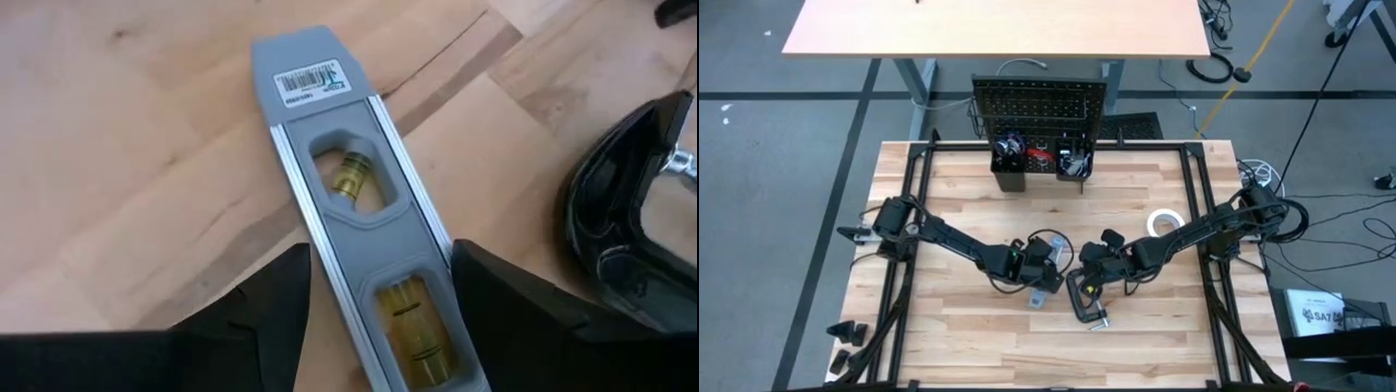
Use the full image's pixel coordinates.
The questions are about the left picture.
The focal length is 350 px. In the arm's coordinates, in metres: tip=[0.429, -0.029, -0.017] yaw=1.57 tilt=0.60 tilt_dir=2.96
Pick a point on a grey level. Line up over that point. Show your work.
Grey level: at (354, 207)
Going straight down, the gripper lands at: (384, 261)
Offset right in the picture ≈ -0.011 m
Offset up in the picture ≈ 0.013 m
Picture right, in the arm's axes = (cos(yaw), sin(yaw)) = (cos(1.57), sin(1.57)) = (0.001, 1.000)
Picture up, in the arm's axes = (-sin(yaw), cos(yaw)) = (-1.000, 0.001)
Move = offset right × picture right + offset up × picture up = -0.011 × (0.001, 1.000) + 0.013 × (-1.000, 0.001) = (-0.013, -0.011) m
New position = tip + move = (0.429, -0.029) + (-0.013, -0.011) = (0.416, -0.040) m
Length of the move = √((-0.013)² + (-0.011)²) = 0.017 m
Lined up before moving (within 0.02 m)? 0.017 < 0.02, so yes
